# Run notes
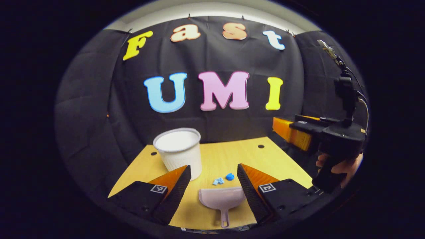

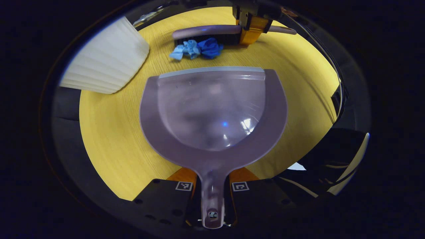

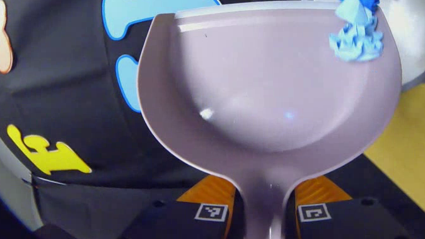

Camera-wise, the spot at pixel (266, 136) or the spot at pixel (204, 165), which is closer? the spot at pixel (204, 165)
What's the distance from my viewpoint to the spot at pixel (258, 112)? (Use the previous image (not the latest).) 0.147 m
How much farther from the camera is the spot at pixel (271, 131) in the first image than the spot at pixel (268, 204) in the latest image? 0.646 m
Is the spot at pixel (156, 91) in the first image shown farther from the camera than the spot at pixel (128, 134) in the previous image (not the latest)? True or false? true
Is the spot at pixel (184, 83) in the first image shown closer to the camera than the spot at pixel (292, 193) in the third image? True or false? false
